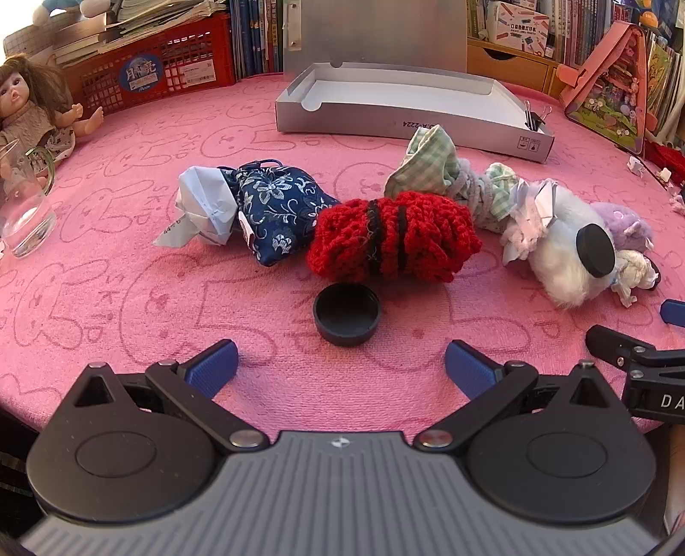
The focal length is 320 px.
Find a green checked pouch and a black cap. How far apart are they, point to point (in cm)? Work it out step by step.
Green checked pouch: pixel (428, 165), depth ≈ 17.1 cm
Black cap: pixel (347, 315), depth ≈ 16.0 cm
Difference in the image plane ≈ 9.4 cm
Depth difference = 17.1 - 16.0 = 1.1 cm
Straight-line distance = √(difference in the image plane² + depth difference²) = √(9.4² + 1.1²) = 9.5 cm
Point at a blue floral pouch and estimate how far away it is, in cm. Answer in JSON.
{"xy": [278, 205], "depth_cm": 17.8}
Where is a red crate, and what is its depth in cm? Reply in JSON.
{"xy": [150, 71], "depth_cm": 43.5}
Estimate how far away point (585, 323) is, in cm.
16.1
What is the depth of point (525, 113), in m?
0.314
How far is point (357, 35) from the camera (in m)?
0.435
